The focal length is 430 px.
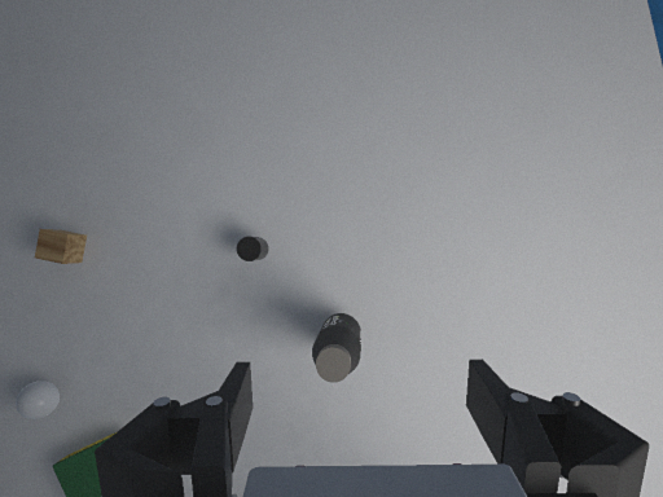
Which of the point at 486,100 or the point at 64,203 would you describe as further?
the point at 64,203

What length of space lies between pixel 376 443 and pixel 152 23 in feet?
1.859

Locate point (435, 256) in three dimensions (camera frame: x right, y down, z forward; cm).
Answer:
(12.0, 1.0, 49.0)

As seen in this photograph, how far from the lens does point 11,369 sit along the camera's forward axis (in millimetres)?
530

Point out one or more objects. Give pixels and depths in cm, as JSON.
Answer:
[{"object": "bottle", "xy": [337, 347], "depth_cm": 36.6}, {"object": "ball", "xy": [38, 400], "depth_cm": 48.8}, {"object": "block", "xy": [60, 246], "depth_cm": 48.8}, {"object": "sponge", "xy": [80, 471], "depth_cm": 49.8}, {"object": "cylinder", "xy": [251, 249], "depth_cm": 46.8}]

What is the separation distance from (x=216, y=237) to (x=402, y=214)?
22.1 centimetres

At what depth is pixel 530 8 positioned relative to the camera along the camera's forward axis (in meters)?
0.481

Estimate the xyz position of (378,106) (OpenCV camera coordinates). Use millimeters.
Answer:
(55, -165, 494)

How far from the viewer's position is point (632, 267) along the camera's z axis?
474 millimetres

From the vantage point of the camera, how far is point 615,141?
0.475m

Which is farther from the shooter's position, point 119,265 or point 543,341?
point 119,265

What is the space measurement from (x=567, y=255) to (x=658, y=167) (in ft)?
0.450

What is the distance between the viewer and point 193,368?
51.3 centimetres

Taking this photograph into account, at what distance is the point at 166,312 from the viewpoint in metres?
0.515

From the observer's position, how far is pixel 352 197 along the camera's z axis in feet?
1.631

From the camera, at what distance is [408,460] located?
0.494m

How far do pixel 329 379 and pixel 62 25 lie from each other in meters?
0.531

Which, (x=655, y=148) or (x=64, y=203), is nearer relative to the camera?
(x=655, y=148)
